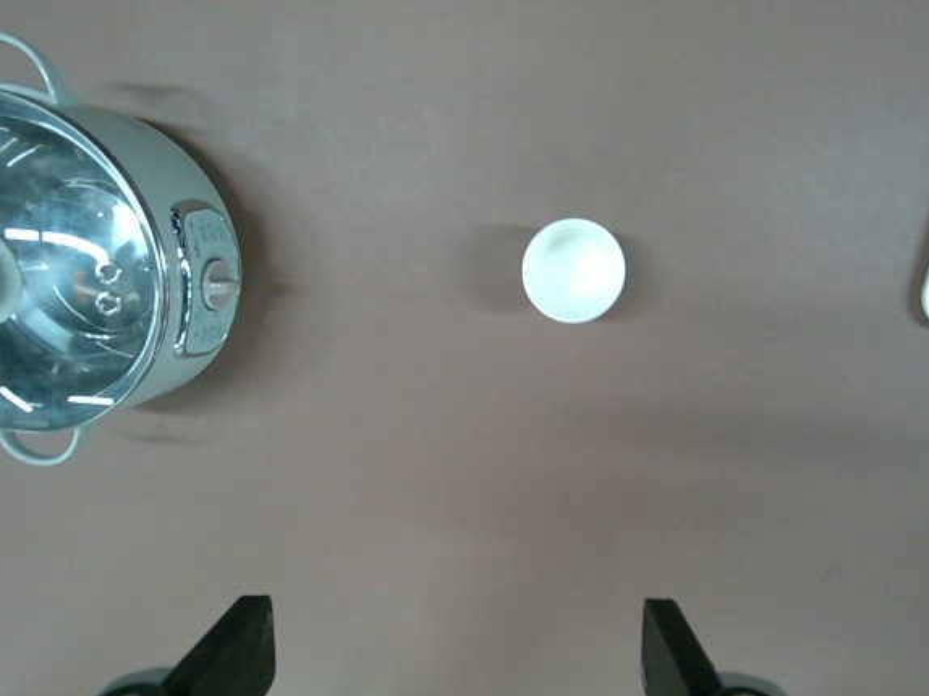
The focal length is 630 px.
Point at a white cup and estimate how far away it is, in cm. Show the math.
Position in the image: (573, 267)
Edges: (521, 271), (625, 271)
Span in the image = 625 - 521 = 104 px
Physical span: about 7.9 cm
Distance from the camera = focal length * physical span / span in the image = 630 * 7.9 / 104 = 47.9 cm
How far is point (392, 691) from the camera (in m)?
0.682
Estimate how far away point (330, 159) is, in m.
0.540
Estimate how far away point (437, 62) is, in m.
0.515
